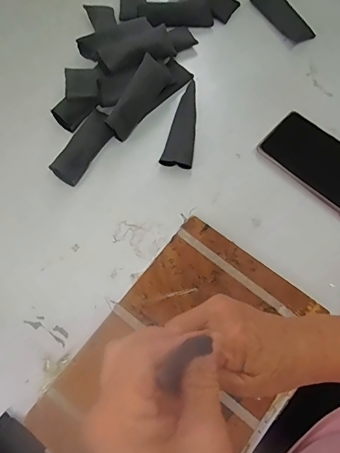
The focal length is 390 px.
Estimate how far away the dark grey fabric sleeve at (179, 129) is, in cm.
47.7
